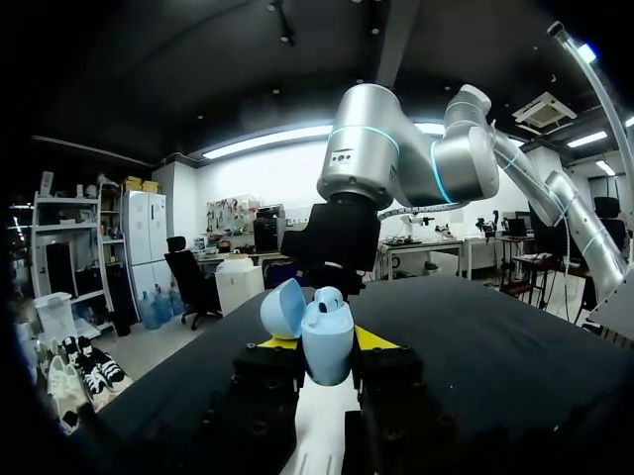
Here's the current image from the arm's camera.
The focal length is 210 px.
### depth check: the open blue earbud case located at <324, 335> vs the surface at <306, 74>, which is farther
surface at <306, 74>

### depth check: the surface at <173, 241> vs the surface at <245, 110>, which is farther
surface at <245, 110>

### depth check: the surface at <192, 117> vs the surface at <369, 217>, which is farther
surface at <192, 117>

### depth check: the surface at <251, 264> vs the surface at <387, 170>, which is farther
surface at <251, 264>

